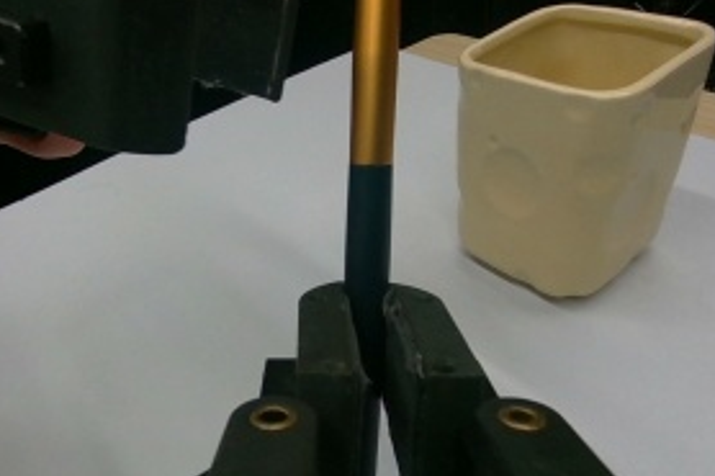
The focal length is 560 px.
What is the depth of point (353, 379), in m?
0.067
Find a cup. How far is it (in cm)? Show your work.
Position in the image: (559, 232)
Edge pixels: (460, 133), (676, 166)
Size in the image = √((676 - 460)² + (166 - 133)²) = 219 px
Physical size ≈ 9.4 cm
Depth = focal length · physical size / size in the image = 560 · 9.4 / 219 = 24.0 cm
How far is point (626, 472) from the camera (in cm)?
20.6
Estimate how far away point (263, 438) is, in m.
0.060
